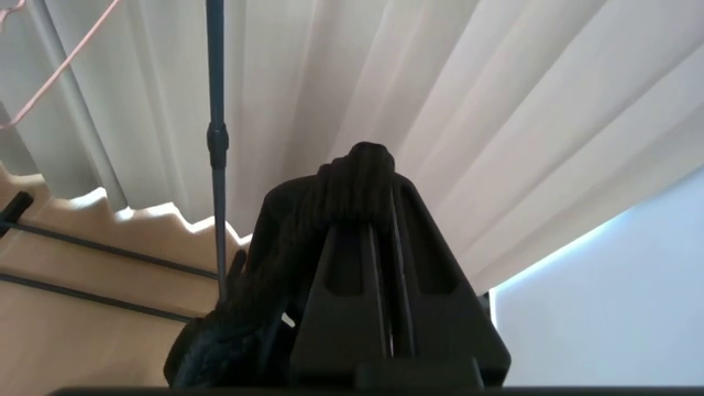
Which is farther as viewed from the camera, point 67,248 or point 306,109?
point 67,248

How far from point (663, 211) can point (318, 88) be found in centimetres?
87.6

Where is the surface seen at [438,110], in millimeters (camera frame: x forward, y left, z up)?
(798, -196, 197)

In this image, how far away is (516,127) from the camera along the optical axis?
0.795m

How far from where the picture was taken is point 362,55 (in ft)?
2.383

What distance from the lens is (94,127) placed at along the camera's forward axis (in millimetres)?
962

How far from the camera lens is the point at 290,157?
3.466 ft

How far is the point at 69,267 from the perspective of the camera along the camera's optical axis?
1.152 meters

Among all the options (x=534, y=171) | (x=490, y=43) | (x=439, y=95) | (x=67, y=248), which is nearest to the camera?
(x=490, y=43)

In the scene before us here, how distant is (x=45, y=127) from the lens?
40.00 inches

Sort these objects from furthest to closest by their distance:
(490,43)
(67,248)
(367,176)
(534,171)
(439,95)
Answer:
(67,248), (534,171), (439,95), (490,43), (367,176)

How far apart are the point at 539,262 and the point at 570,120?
62.6 centimetres

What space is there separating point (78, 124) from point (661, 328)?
4.932 ft

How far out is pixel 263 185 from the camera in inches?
44.69

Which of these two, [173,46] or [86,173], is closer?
[173,46]

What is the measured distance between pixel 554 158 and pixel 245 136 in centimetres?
77.0

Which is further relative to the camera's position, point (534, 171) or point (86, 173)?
point (86, 173)

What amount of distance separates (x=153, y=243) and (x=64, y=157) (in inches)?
15.21

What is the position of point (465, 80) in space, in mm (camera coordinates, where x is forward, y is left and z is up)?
(729, -236, 241)

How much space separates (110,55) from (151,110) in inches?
6.72

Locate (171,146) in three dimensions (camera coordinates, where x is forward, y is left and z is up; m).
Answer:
(1.020, 0.515, 0.149)

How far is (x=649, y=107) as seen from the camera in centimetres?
70.5

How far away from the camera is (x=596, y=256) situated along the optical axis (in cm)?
99.9
